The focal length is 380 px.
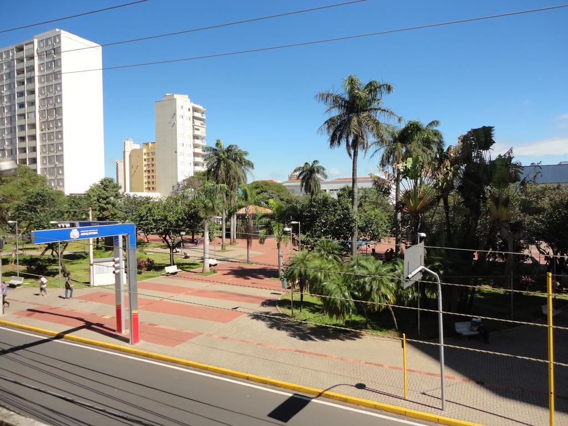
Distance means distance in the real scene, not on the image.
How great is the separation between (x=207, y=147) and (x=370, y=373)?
122ft

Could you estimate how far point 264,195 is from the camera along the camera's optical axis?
5453cm

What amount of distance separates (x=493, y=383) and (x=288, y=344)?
706 cm

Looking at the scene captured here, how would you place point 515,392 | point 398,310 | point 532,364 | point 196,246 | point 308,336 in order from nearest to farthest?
point 515,392
point 532,364
point 308,336
point 398,310
point 196,246

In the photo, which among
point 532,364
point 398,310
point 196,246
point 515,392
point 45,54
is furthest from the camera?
point 45,54

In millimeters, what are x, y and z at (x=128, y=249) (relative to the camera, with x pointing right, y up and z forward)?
(-5693, -1354, 14102)

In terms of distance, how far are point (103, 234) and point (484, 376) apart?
46.6ft

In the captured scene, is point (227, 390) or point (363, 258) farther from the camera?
point (363, 258)

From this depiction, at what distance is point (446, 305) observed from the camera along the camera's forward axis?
1686 centimetres

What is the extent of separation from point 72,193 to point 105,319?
2263 inches

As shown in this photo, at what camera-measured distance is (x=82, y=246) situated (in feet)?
137

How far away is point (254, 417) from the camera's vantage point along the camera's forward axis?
31.1 ft

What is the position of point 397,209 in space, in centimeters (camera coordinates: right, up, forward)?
(530, 14, 1784)

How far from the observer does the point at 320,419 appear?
9586mm

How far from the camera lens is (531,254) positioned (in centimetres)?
2053

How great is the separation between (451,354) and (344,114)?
48.9ft

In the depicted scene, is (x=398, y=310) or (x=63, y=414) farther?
(x=398, y=310)

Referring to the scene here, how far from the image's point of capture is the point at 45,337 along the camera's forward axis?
52.6 feet

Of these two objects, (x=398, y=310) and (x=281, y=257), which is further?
(x=281, y=257)

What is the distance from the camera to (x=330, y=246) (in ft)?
55.5

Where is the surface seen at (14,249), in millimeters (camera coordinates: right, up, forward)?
(-26152, -3575, 37219)

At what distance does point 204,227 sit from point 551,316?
2412 centimetres

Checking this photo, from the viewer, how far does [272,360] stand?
1338cm
